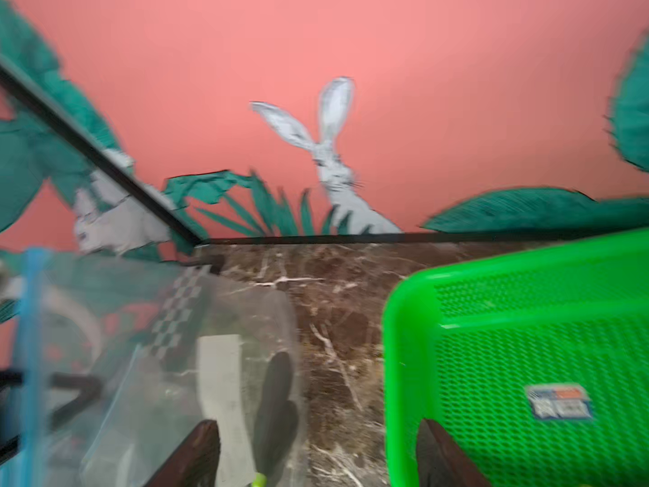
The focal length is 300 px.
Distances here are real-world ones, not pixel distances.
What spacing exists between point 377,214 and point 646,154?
1.147 ft

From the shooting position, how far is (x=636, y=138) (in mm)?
353

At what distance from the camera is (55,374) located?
0.660 feet

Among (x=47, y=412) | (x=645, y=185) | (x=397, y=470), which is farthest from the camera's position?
(x=645, y=185)

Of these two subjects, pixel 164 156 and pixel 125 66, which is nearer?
pixel 125 66

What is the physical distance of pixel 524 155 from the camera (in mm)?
407

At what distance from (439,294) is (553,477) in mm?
206

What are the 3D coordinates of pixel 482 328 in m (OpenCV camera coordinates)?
(0.214, 0.109, 0.416)

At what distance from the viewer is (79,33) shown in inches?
18.44

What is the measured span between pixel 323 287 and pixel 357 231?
14.2cm

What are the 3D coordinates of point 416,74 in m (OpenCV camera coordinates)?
(0.108, -0.186, 0.375)

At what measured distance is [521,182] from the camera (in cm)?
43.9

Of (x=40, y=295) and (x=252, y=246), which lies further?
(x=252, y=246)

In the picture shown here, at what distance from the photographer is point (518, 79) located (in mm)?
343

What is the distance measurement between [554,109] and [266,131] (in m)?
0.386

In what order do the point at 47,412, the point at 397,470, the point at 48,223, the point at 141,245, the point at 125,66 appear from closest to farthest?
1. the point at 47,412
2. the point at 397,470
3. the point at 125,66
4. the point at 48,223
5. the point at 141,245

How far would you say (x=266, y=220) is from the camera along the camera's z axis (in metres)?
0.720

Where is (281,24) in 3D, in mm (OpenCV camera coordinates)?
(-52, -244, 376)

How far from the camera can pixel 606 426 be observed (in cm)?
31.9

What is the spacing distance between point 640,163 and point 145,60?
673mm

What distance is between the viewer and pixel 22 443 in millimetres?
177

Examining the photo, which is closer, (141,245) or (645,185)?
(645,185)

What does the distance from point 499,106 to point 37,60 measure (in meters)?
0.742
